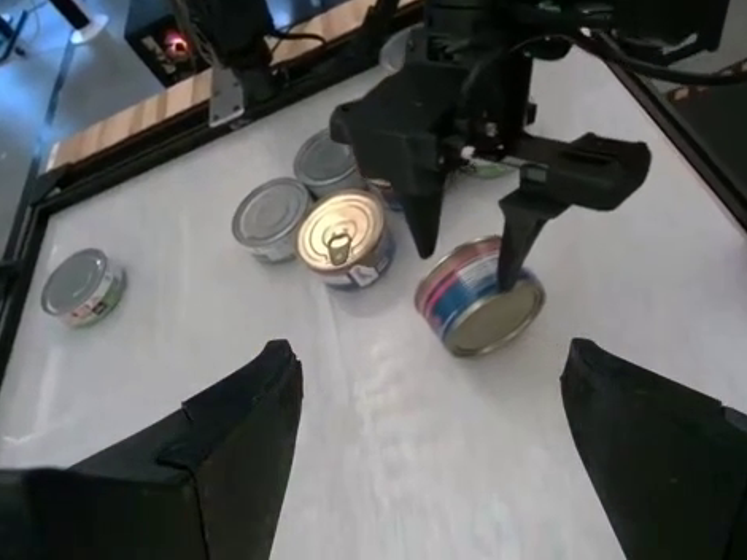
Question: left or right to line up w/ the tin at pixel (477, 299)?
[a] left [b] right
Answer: [b]

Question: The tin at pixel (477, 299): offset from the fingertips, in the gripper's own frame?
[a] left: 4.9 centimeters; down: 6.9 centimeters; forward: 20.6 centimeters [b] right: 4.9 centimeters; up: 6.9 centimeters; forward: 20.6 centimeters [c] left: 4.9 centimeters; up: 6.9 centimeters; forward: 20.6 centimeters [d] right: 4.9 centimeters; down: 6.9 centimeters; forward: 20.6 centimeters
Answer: [d]

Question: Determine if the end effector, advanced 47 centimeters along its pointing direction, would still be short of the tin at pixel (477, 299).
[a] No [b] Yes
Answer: [a]

